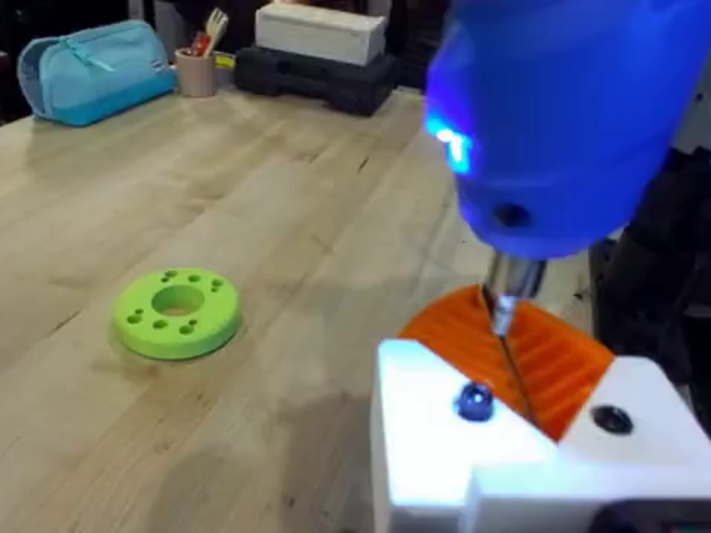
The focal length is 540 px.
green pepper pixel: not found
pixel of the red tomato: red tomato not visible
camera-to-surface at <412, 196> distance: 63.7 cm
